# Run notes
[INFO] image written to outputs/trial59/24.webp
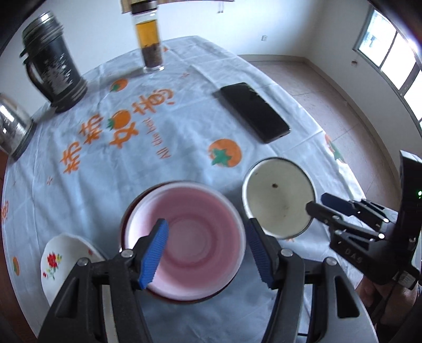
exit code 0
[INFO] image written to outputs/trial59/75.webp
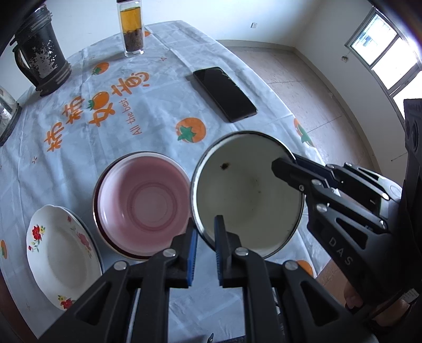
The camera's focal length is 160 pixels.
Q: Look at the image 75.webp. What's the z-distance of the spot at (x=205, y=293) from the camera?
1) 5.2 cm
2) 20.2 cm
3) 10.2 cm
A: 2
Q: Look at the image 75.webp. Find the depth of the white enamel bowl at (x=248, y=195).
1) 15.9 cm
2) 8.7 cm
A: 1
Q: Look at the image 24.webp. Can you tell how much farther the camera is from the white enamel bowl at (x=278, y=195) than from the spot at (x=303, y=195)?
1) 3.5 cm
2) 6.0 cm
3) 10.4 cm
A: 1
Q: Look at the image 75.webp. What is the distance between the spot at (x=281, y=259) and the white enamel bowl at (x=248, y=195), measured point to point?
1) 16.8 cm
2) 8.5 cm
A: 1
